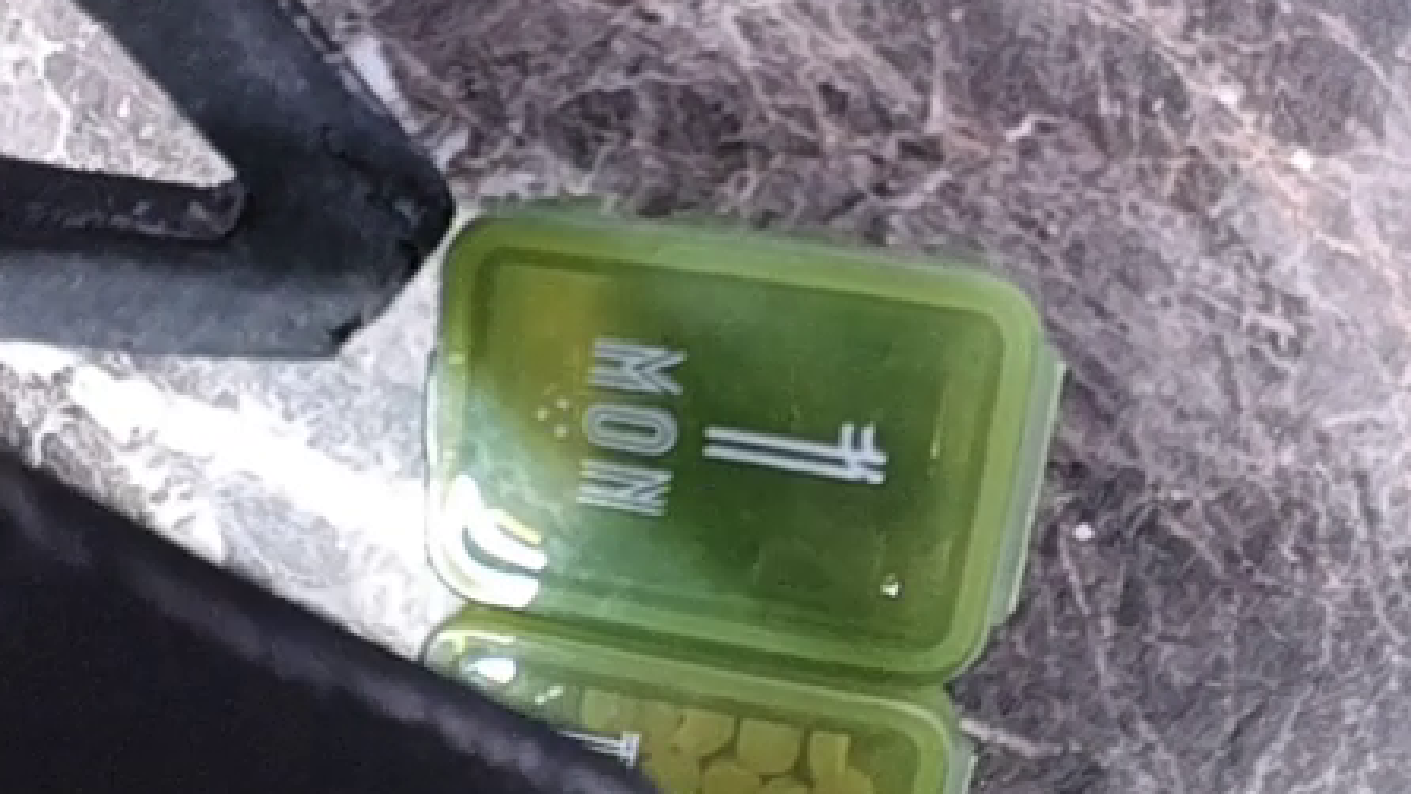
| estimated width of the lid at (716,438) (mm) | 28 |
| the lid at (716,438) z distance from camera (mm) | 70 |
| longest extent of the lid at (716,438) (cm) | 4 |
